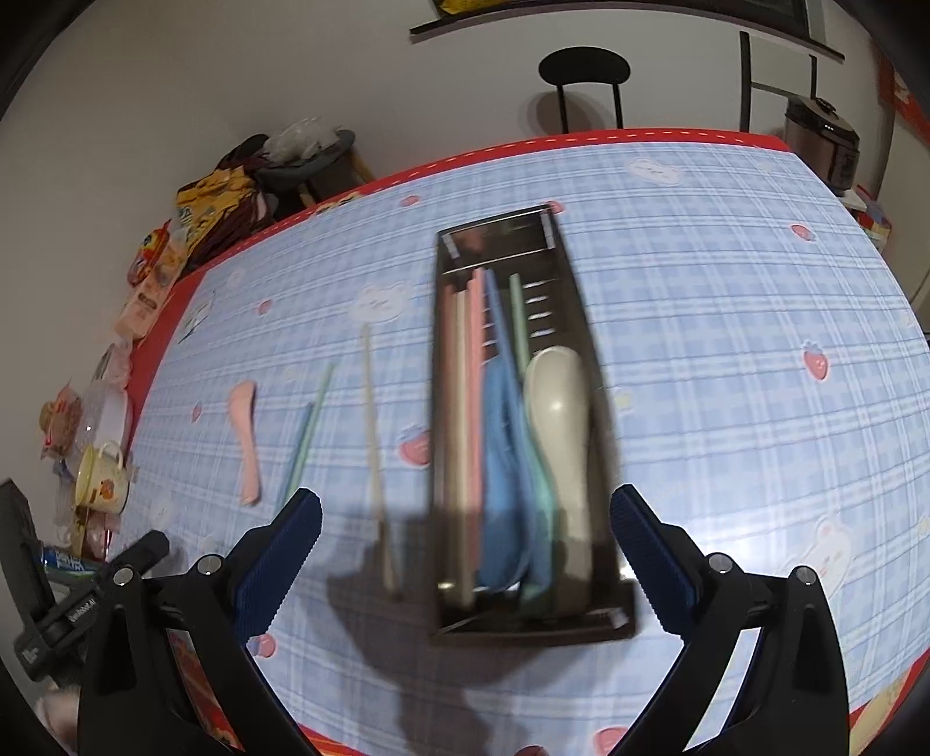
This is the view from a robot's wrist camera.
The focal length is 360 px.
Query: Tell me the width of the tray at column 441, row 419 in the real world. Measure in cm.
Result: 9.6
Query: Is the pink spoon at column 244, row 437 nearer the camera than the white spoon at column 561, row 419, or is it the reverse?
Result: white spoon
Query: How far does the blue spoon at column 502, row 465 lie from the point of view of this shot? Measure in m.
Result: 0.194
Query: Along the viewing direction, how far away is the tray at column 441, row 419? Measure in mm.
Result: 197
